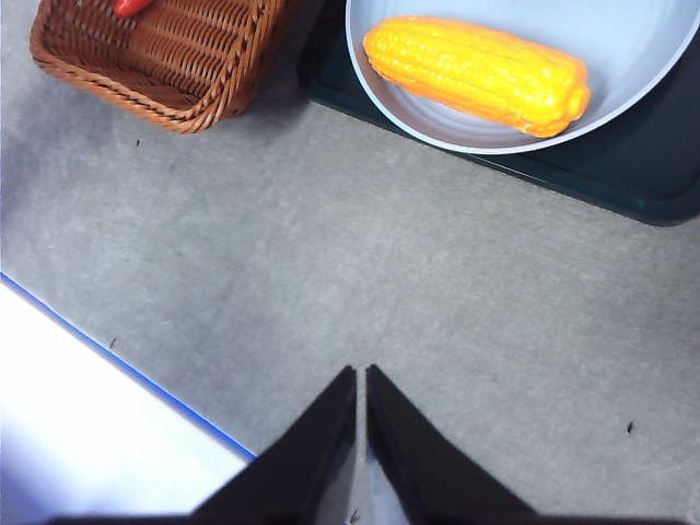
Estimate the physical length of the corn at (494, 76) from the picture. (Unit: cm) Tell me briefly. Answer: The length of the corn at (494, 76) is about 13.2 centimetres.
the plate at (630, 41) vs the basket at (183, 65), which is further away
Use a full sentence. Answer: Between the plate at (630, 41) and the basket at (183, 65), the object deeper in the scene is the basket.
